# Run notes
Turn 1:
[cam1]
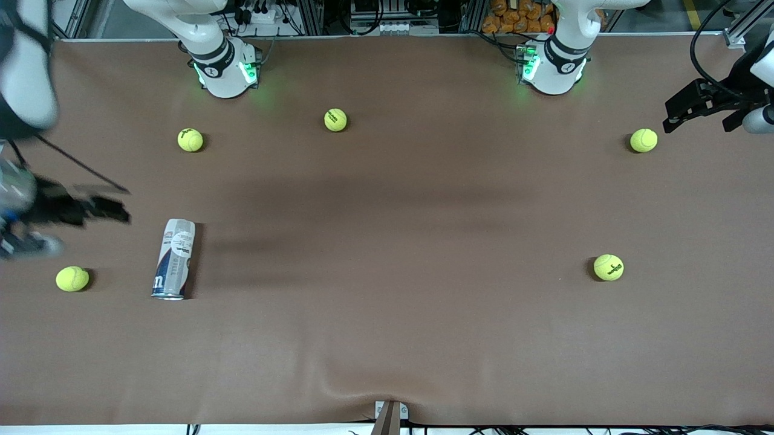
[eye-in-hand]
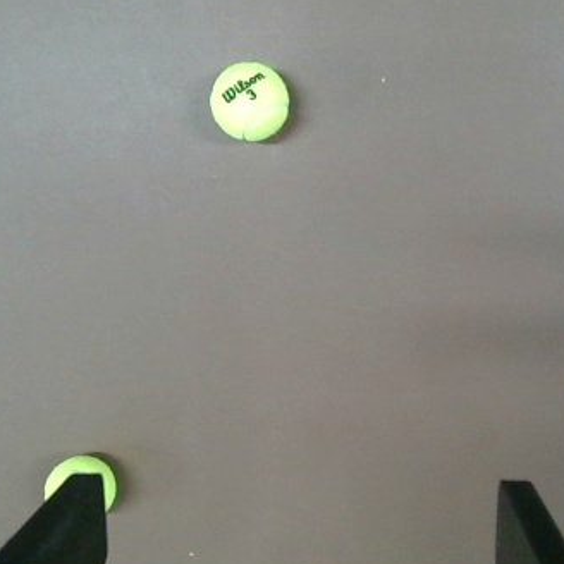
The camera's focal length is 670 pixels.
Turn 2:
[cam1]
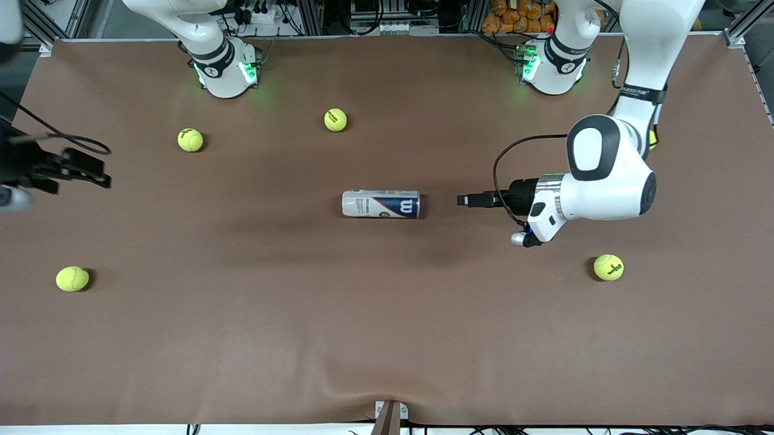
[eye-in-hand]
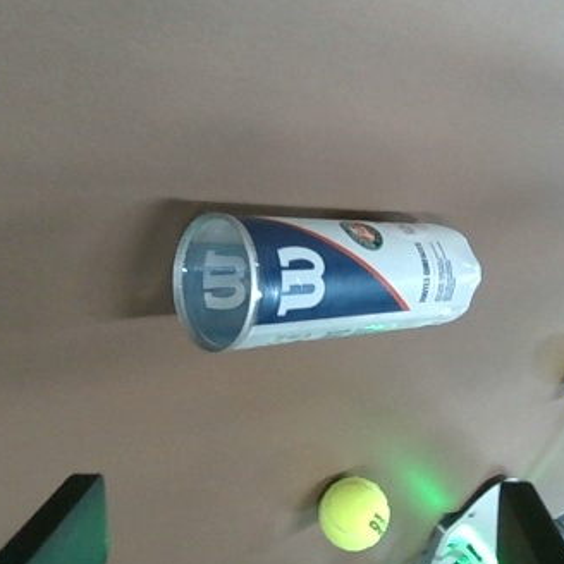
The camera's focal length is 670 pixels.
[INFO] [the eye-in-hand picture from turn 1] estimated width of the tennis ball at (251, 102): 0.068 meters
